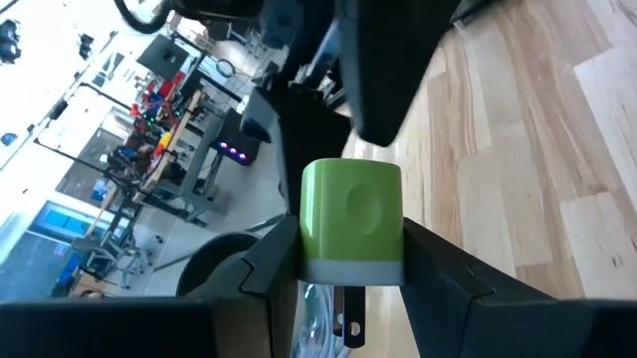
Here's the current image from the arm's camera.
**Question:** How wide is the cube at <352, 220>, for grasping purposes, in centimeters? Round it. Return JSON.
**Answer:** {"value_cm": 3}

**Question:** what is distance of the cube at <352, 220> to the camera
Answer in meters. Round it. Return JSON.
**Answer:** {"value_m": 0.09}

